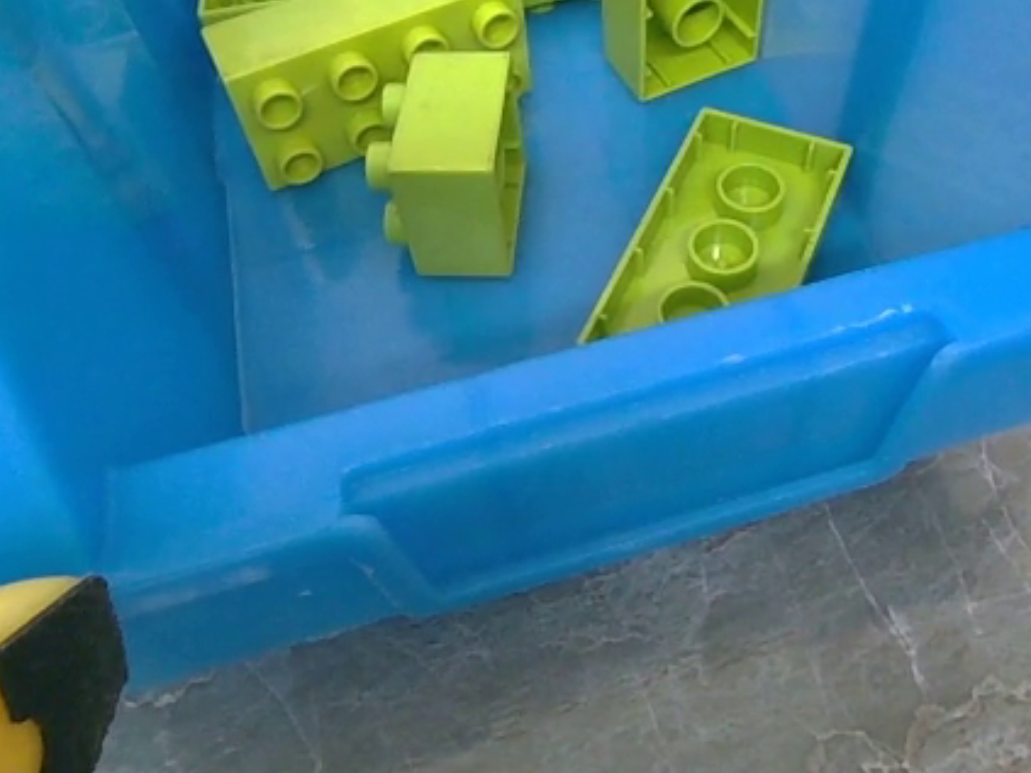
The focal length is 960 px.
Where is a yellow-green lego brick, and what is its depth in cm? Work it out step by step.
Pixel: (305, 64)
Edge pixels: (238, 111), (522, 7)
Size in pixels = √((522 − 238)² + (111 − 7)²) = 302 px
Real size ≈ 6.2 cm
Depth = focal length × real size / size in pixels = 960 × 6.2 / 302 = 19.7 cm
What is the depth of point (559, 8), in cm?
24.5
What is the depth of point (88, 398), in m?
0.111
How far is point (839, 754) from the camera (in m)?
0.139
